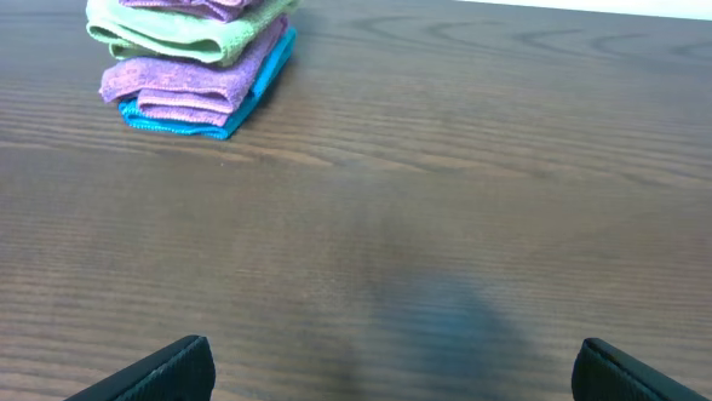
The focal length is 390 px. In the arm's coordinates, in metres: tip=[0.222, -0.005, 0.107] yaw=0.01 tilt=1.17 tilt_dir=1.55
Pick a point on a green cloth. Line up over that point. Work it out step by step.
Green cloth: at (141, 32)
Going straight down, the gripper lands: below the image
Offset right in the image: about -0.179 m
Offset up in the image: about 0.249 m
Image right, in the arm's axes = (cos(yaw), sin(yaw)) = (cos(0.01), sin(0.01)) = (1.000, 0.010)
Image up, in the arm's axes = (-sin(yaw), cos(yaw)) = (-0.010, 1.000)
Move = offset right * image right + offset up * image up = -0.179 * (1.000, 0.010) + 0.249 * (-0.010, 1.000) = (-0.181, 0.247) m
New position = tip + move = (0.222, -0.005) + (-0.181, 0.247) = (0.041, 0.242) m
Length of the move = sqrt((-0.181)^2 + 0.247^2) = 0.306 m
Lined up before the move (within 0.02 m)? 0.306 >= 0.02, so no
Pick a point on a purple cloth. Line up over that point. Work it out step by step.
Purple cloth: at (189, 91)
Going straight down, the gripper lands: below the image
Offset right in the image: about -0.149 m
Offset up in the image: about 0.230 m
Image right, in the arm's axes = (cos(yaw), sin(yaw)) = (cos(0.01), sin(0.01)) = (1.000, 0.010)
Image up, in the arm's axes = (-sin(yaw), cos(yaw)) = (-0.010, 1.000)
Move = offset right * image right + offset up * image up = -0.149 * (1.000, 0.010) + 0.230 * (-0.010, 1.000) = (-0.151, 0.229) m
New position = tip + move = (0.222, -0.005) + (-0.151, 0.229) = (0.071, 0.224) m
Length of the move = sqrt((-0.151)^2 + 0.229^2) = 0.274 m
Lined up before the move (within 0.02 m)? 0.274 >= 0.02, so no
